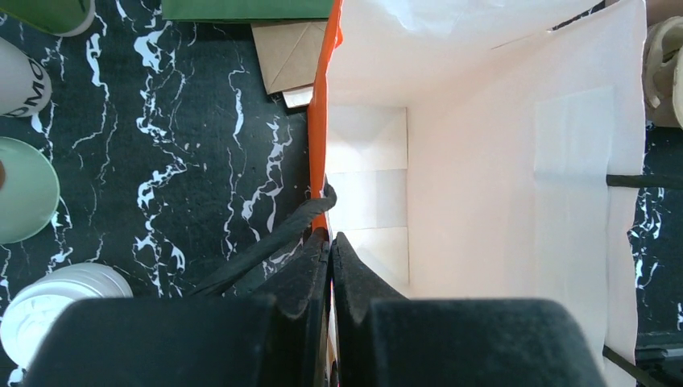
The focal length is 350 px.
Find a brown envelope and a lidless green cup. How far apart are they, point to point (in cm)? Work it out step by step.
Brown envelope: pixel (287, 42), depth ≈ 34.4 cm
Lidless green cup: pixel (63, 18), depth ≈ 31.7 cm
Gap in the image plane ≈ 20.4 cm
Depth gap = 34.4 - 31.7 = 2.7 cm
Distance = √(gap in the image plane² + depth gap²) = √(20.4² + 2.7²) = 20.6 cm
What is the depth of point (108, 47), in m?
0.35
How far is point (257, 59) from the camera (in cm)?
37.4
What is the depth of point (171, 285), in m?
0.37
